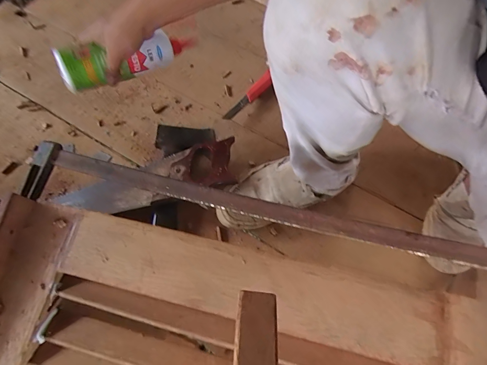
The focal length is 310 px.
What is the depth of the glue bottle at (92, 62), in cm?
53.8
